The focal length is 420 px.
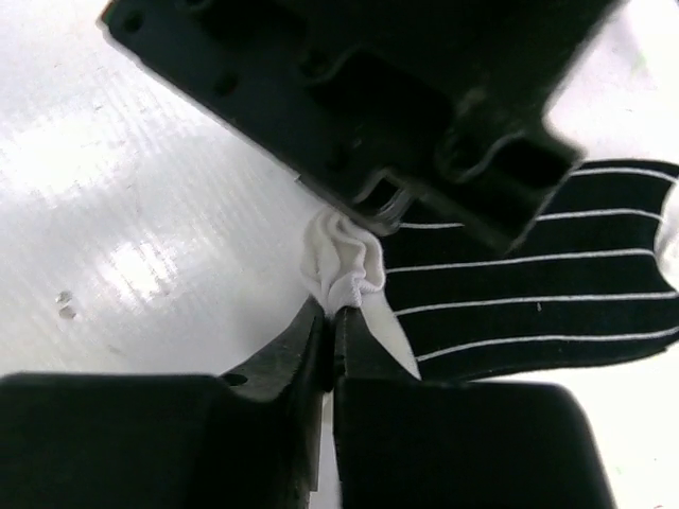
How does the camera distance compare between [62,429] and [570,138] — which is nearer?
[62,429]

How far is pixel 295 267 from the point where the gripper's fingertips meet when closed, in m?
0.019

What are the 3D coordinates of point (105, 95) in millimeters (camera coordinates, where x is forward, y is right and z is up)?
(141, -83, 53)

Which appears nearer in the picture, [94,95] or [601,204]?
[94,95]

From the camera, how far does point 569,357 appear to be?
166 millimetres

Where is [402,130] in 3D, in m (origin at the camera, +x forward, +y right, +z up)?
(0.050, 0.007, 0.015)

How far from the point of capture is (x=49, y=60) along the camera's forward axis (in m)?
0.138

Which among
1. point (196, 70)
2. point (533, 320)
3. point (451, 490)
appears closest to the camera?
point (451, 490)

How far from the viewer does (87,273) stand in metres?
0.140

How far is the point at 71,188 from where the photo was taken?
13.9 cm

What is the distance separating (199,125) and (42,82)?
5.2 cm

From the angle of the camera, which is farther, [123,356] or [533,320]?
[533,320]

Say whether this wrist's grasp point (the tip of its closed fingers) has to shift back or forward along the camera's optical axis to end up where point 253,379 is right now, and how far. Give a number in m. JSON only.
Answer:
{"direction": "back", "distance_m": 0.075}

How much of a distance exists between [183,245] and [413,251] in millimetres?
83

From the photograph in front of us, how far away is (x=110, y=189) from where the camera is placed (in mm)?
141

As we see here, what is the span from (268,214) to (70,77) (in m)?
0.080

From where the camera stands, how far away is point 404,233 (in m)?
0.156

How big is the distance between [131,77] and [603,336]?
0.667 feet

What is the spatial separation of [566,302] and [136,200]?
16.6 centimetres

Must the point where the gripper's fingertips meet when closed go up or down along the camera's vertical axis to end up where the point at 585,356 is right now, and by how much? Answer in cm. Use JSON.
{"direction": "down", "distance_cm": 2.4}

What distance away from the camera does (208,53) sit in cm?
5.9

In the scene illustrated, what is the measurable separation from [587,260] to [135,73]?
185 mm

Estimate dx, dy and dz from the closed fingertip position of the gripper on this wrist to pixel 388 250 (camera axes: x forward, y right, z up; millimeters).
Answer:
(6, 20, 19)

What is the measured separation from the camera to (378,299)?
5.83 inches

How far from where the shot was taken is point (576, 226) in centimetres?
17.0

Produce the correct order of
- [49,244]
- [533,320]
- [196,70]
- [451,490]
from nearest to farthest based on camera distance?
[451,490] < [196,70] < [49,244] < [533,320]

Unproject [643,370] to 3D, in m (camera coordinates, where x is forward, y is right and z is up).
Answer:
(0.182, 0.130, -0.052)
